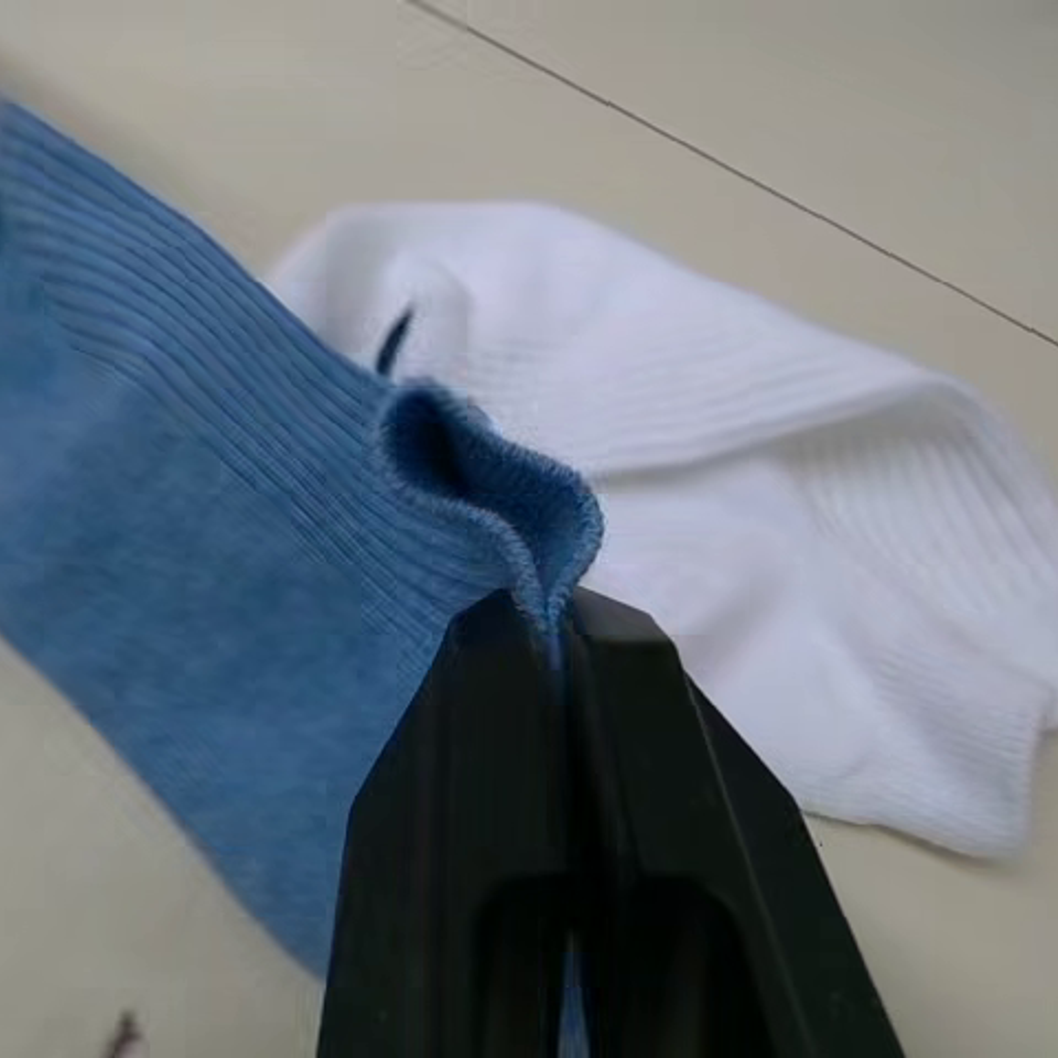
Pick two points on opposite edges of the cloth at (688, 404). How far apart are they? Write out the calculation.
True span ≈ 15.1 cm
Edges: (482, 205), (1036, 741)
Span in the image = √((1036 − 482)² + (741 − 205)²) = 771 px
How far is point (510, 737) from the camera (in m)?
0.067
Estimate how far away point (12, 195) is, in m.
0.171
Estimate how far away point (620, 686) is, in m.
0.071
